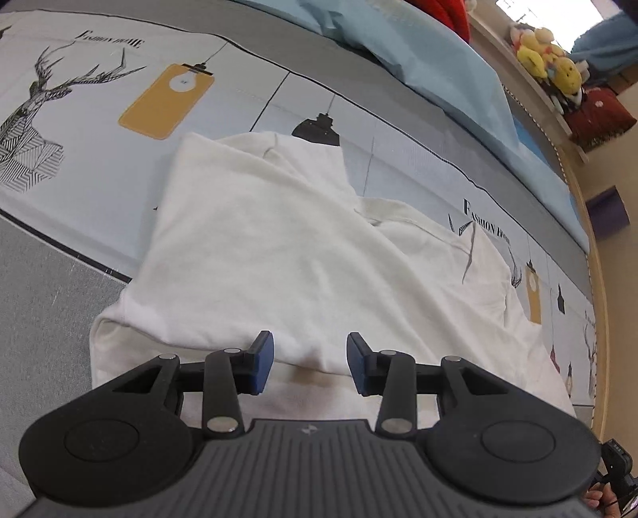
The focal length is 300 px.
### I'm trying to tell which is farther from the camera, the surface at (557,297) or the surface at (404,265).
the surface at (557,297)

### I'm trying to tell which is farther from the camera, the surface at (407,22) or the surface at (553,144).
the surface at (553,144)

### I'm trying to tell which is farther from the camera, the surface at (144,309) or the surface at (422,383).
the surface at (144,309)

